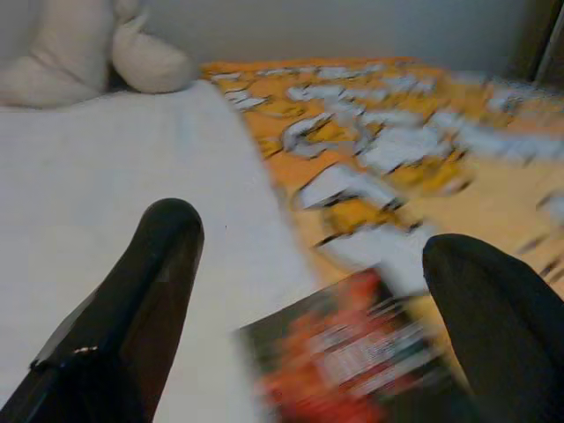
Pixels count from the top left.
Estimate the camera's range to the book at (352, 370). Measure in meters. About 0.27 m.
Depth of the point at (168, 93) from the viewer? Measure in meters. About 0.97 m.
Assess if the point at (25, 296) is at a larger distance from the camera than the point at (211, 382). Yes.
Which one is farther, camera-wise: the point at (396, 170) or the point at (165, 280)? The point at (396, 170).
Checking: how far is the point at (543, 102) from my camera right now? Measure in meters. About 0.87 m.
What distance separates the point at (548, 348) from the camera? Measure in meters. About 0.06 m.
